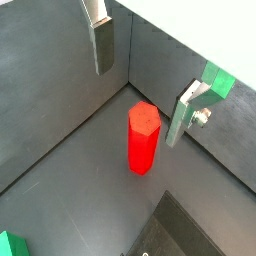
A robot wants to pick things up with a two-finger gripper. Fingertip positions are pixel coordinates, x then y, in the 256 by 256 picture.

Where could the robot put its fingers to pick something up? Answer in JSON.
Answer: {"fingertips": [[122, 129], [164, 137]]}

